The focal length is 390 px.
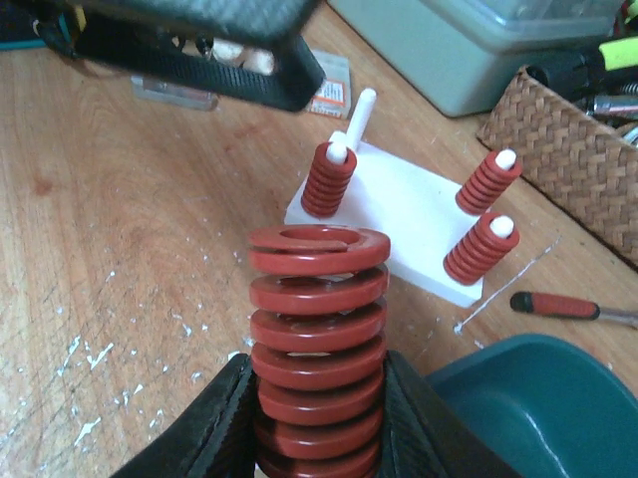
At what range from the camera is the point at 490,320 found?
0.295m

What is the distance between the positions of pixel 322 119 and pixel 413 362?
10.04 inches

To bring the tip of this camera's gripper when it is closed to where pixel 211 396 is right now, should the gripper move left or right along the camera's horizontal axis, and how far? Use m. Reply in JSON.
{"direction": "left", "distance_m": 0.020}

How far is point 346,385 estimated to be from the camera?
7.6cm

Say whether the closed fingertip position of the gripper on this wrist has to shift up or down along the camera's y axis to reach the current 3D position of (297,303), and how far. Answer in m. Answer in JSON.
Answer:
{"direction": "up", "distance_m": 0.021}

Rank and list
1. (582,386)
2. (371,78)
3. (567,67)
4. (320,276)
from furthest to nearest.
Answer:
(371,78), (567,67), (582,386), (320,276)

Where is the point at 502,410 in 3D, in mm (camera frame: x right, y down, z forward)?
(120, 111, 246)

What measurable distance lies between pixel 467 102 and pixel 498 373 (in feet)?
1.020

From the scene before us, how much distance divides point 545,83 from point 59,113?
43.7 centimetres

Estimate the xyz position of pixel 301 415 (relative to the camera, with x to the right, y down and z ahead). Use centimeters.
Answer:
(-0.3, 3.3, 7.1)

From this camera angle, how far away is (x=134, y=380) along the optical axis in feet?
0.694

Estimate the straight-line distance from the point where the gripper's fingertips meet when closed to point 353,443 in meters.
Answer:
0.024

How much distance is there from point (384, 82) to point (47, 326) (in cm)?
42.3

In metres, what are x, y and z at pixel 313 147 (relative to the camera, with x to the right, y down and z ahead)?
(-0.002, -0.084, 0.367)

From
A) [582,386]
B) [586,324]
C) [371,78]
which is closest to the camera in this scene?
[582,386]

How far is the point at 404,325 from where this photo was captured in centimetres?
27.4

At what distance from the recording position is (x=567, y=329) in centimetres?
30.7

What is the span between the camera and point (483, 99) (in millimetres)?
440

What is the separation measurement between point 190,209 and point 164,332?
0.098 m

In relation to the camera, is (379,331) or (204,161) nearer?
(379,331)

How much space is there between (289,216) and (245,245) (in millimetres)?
40

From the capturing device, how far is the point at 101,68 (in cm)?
36.4

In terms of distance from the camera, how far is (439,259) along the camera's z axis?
298 mm

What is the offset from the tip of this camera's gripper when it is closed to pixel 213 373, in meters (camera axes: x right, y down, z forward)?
(-0.060, 0.046, 0.128)

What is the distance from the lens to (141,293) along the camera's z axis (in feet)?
0.795

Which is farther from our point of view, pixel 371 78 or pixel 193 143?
pixel 371 78

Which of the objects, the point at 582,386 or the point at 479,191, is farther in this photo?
the point at 479,191
